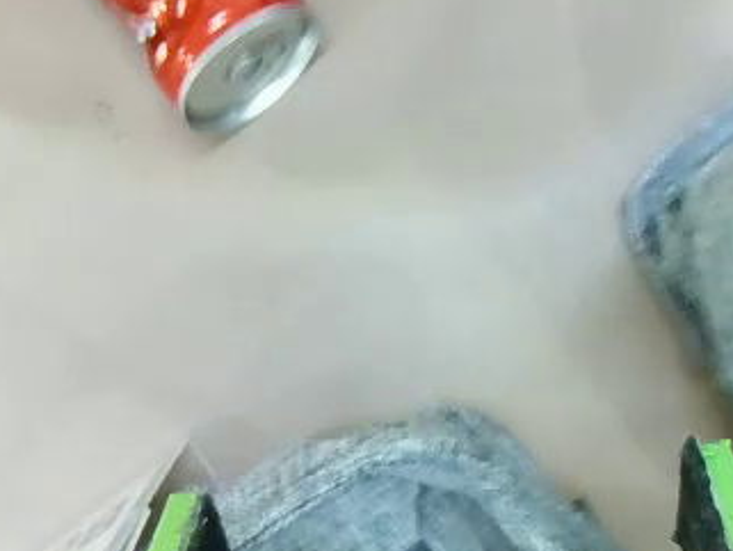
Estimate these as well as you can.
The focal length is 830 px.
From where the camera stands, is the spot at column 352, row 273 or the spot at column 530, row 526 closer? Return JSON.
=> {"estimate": "spot at column 530, row 526"}
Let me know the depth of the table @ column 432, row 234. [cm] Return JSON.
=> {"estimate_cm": 26.0}
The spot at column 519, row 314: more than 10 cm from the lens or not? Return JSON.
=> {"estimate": true}
